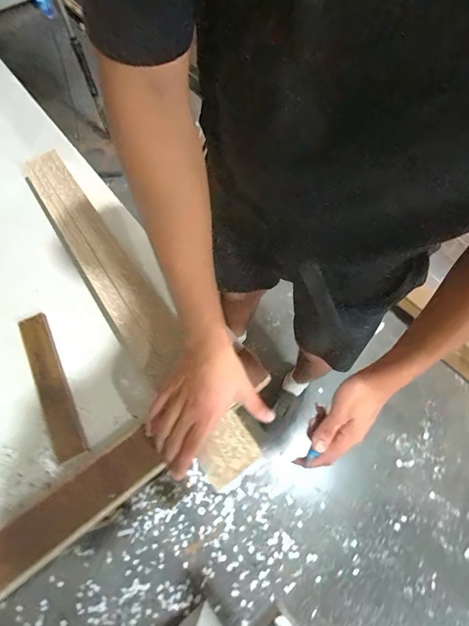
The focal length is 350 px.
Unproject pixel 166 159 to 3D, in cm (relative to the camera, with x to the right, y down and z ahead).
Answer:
(-7.0, -15.7, 35.9)

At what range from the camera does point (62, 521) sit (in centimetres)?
48.7

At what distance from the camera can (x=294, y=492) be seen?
48.09 inches

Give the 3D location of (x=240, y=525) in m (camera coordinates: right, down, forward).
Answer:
(0.022, 0.714, 1.178)

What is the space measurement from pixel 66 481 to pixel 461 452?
128.8cm

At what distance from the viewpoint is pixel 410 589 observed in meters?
1.092

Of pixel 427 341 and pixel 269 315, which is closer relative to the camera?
pixel 427 341

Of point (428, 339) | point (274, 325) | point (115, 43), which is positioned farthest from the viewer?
point (274, 325)

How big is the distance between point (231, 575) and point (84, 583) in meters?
0.461

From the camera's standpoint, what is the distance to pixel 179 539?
1.158 meters

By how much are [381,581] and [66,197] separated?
1395mm

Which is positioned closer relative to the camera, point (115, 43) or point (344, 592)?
point (115, 43)

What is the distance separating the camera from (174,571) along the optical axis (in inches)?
44.19

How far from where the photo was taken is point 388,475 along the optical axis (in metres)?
1.225

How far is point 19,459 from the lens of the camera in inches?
21.31

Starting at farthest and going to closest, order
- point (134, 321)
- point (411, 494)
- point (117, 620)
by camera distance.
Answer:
point (411, 494) → point (117, 620) → point (134, 321)

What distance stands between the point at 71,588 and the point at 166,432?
42.66 inches

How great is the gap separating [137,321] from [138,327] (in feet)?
0.035

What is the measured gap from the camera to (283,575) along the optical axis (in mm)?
1115

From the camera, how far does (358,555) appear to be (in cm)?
111.7

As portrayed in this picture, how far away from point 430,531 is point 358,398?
40.81 inches

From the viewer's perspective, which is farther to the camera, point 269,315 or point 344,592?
point 269,315

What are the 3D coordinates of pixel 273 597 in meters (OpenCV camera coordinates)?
(0.120, 0.883, 1.084)
